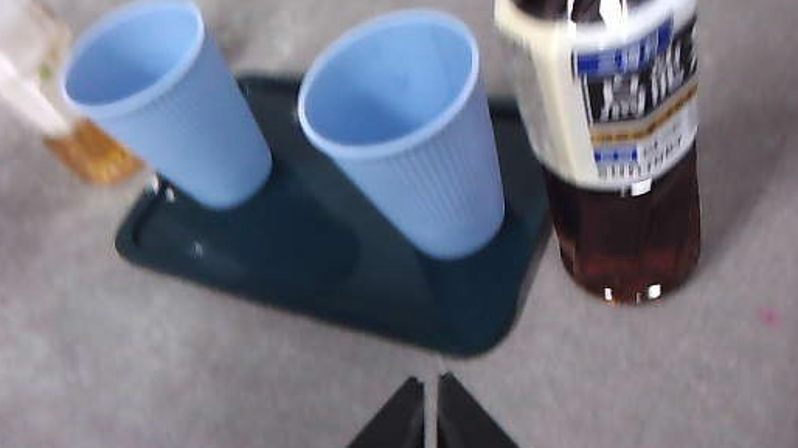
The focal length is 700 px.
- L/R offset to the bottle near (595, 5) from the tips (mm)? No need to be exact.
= right by 46
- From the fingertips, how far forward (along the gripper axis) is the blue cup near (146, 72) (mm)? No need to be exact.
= 308
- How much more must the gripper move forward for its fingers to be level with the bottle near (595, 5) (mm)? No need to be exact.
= 99
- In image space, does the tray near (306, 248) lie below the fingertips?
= no
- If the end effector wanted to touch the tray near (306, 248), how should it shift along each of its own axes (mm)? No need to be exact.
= left by 69 / down by 81 / forward by 263
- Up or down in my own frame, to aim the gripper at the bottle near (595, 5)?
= up
